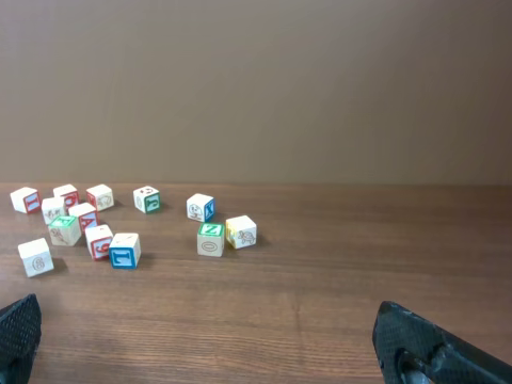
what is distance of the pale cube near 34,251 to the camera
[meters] Roughly 0.401 meters
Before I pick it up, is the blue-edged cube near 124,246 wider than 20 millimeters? Yep
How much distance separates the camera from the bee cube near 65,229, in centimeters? Roughly 45.4 centimeters
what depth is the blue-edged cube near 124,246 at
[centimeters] Roughly 40.8 centimeters
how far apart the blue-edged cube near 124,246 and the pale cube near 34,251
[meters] Roughly 0.104 meters
